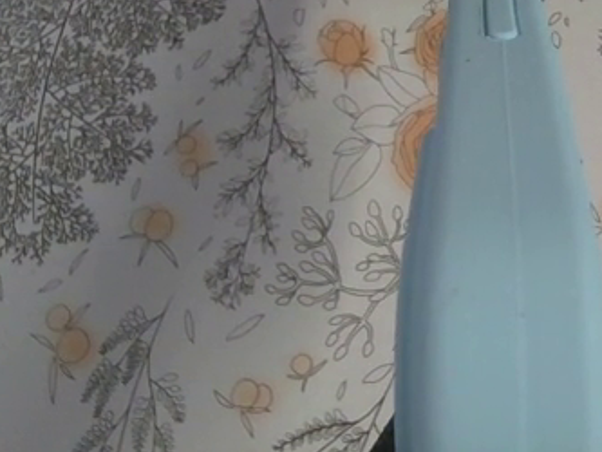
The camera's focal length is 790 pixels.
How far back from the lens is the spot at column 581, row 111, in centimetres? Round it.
27
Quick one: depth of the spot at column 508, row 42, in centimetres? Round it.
9
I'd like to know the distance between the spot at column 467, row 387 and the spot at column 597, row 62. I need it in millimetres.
244
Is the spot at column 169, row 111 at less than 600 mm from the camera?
Yes
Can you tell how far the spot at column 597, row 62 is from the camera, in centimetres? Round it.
27
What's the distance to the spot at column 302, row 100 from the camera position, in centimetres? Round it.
29
